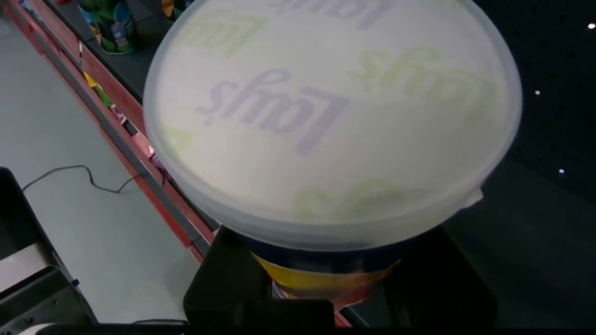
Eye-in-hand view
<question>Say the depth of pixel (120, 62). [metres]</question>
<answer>0.485</answer>
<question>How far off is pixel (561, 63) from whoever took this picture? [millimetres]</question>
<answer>294</answer>
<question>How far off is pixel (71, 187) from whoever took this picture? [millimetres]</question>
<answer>1401</answer>
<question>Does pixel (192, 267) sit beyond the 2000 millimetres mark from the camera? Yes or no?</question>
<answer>No</answer>
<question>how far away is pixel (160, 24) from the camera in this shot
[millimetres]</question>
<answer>545</answer>
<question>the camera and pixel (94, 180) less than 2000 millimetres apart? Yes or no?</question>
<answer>Yes</answer>
